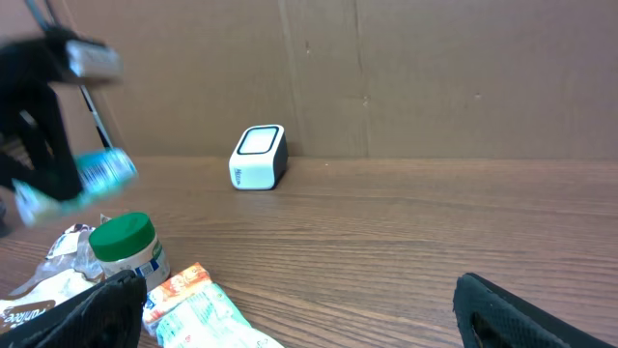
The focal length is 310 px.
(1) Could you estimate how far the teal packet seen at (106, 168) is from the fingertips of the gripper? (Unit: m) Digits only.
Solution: 0.199
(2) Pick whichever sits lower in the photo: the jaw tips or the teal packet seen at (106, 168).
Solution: the jaw tips
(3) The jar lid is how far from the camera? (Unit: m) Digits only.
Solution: 0.344
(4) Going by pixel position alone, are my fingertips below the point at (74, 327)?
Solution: no
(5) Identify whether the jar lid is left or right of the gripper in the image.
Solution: left
